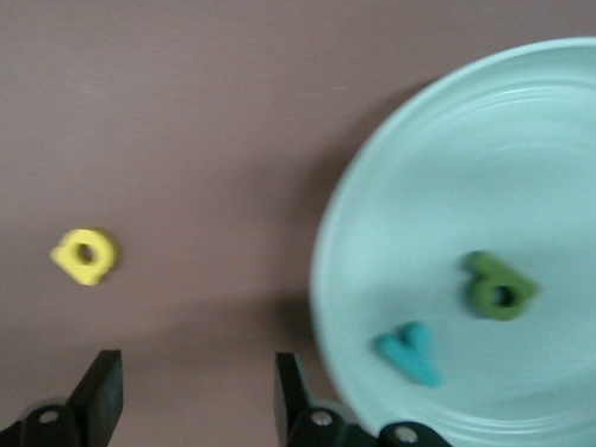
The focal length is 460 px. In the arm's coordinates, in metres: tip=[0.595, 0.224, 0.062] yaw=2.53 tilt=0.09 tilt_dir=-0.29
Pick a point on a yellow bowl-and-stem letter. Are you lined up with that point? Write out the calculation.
Yellow bowl-and-stem letter: pixel (84, 255)
Spot straight below the gripper: (219, 309)
Gap right in the picture ≈ -0.067 m
Gap up in the picture ≈ 0.028 m
Picture right, in the arm's axes = (cos(yaw), sin(yaw)) = (cos(2.53), sin(2.53)) = (-0.819, 0.574)
Picture up, in the arm's axes = (-sin(yaw), cos(yaw)) = (-0.574, -0.819)
Move = gap right · picture right + gap up · picture up = -0.067 · (-0.819, 0.574) + 0.028 · (-0.574, -0.819) = (0.039, -0.061) m
New position = tip + move = (0.595, 0.224) + (0.039, -0.061) = (0.634, 0.163) m
Distance to move = √(0.039² + (-0.061)²) = 0.072 m
Lined up (within 0.02 m)? 0.072 ≥ 0.02, so no
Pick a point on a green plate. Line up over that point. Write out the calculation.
Green plate: pixel (514, 159)
Spot straight below the gripper: (219, 309)
Gap right in the picture ≈ 0.132 m
Gap up in the picture ≈ 0.074 m
Picture right, in the arm's axes = (cos(yaw), sin(yaw)) = (cos(2.53), sin(2.53)) = (-0.819, 0.574)
Picture up, in the arm's axes = (-sin(yaw), cos(yaw)) = (-0.574, -0.819)
Move = gap right · picture right + gap up · picture up = 0.132 · (-0.819, 0.574) + 0.074 · (-0.574, -0.819) = (-0.151, 0.015) m
New position = tip + move = (0.595, 0.224) + (-0.151, 0.015) = (0.444, 0.239) m
Distance to move = √((-0.151)² + 0.015²) = 0.152 m
Lined up before moving (within 0.02 m)? 0.152 ≥ 0.02, so no
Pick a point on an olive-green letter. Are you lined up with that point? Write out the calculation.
Olive-green letter: pixel (498, 286)
Spot straight below the gripper: (219, 309)
Gap right in the picture ≈ 0.131 m
Gap up in the picture ≈ 0.015 m
Picture right, in the arm's axes = (cos(yaw), sin(yaw)) = (cos(2.53), sin(2.53)) = (-0.819, 0.574)
Picture up, in the arm's axes = (-sin(yaw), cos(yaw)) = (-0.574, -0.819)
Move = gap right · picture right + gap up · picture up = 0.131 · (-0.819, 0.574) + 0.015 · (-0.574, -0.819) = (-0.116, 0.063) m
New position = tip + move = (0.595, 0.224) + (-0.116, 0.063) = (0.479, 0.287) m
Distance to move = √((-0.116)² + 0.063²) = 0.132 m
Lined up (within 0.02 m)? 0.132 ≥ 0.02, so no
